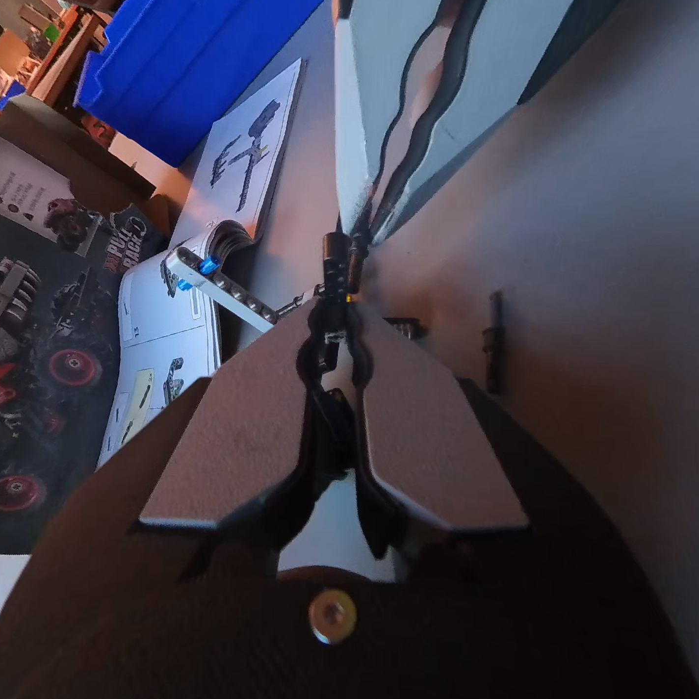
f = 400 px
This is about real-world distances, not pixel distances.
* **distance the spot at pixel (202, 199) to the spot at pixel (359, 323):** 299 mm.
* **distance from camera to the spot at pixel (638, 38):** 165 mm.
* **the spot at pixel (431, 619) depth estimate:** 51 mm.
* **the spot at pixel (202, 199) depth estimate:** 350 mm.
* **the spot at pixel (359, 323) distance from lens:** 118 mm.
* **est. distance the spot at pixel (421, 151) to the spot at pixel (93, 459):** 295 mm.
